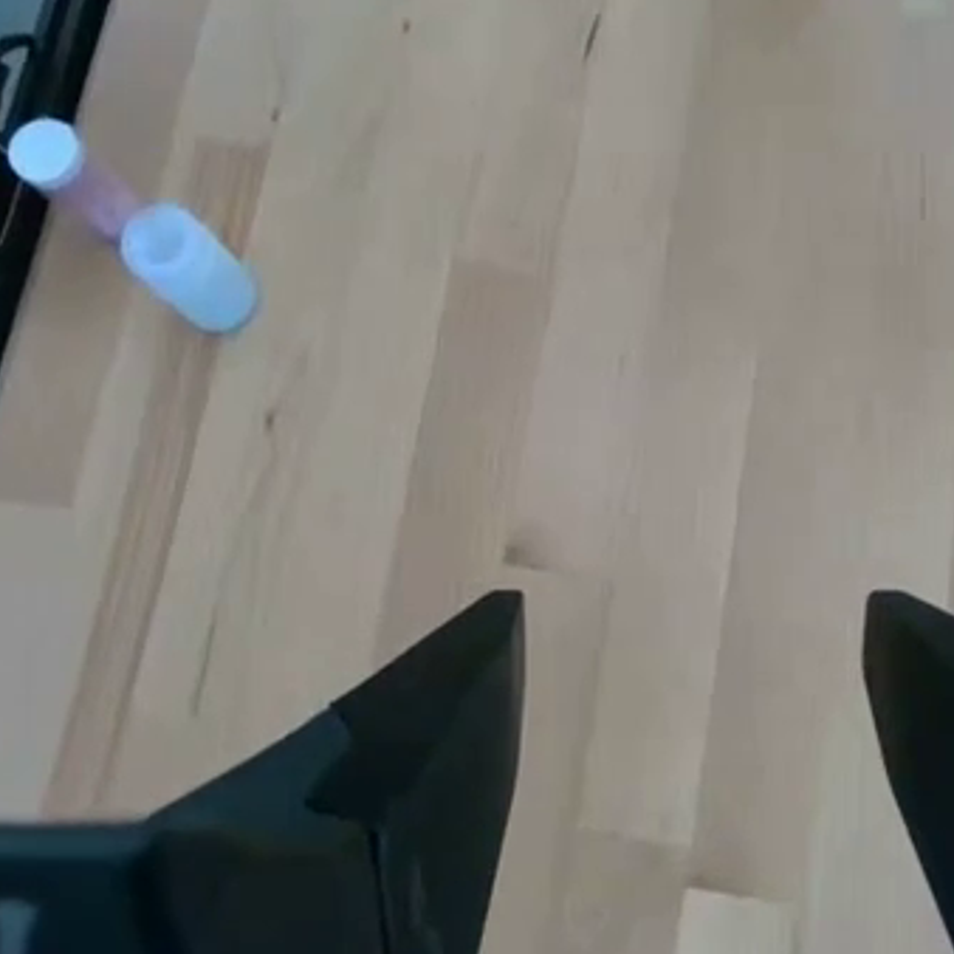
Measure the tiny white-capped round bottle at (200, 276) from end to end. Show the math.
Real size: about 6.4 cm
Opposite edges: (131, 217), (249, 318)
Size in pixels = sqrt((249 - 131)^2 + (318 - 217)^2) = 155 px
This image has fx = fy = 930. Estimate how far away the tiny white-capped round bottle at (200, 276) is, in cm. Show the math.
Distance = focal length * real size / size in pixels = 930 * 6.4 / 155 = 38.4 cm
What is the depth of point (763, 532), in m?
0.395
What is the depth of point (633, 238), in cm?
41.9
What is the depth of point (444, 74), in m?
0.433
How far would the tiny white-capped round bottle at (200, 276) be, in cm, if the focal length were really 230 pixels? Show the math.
Distance = focal length * real size / size in pixels = 230 * 6.4 / 155 = 9.5 cm
